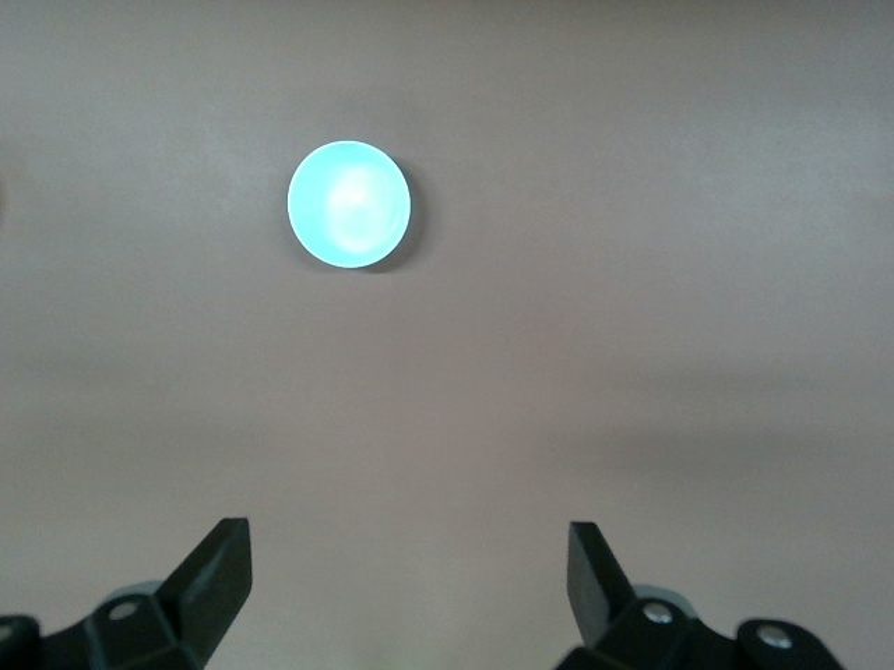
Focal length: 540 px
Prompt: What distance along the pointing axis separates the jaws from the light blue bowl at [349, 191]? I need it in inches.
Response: 16.1 in

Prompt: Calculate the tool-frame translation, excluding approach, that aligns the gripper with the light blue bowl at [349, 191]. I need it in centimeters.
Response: left by 8.8 cm and up by 16.2 cm

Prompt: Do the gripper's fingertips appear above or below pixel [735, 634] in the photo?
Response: above

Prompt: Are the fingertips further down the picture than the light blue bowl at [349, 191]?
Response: yes

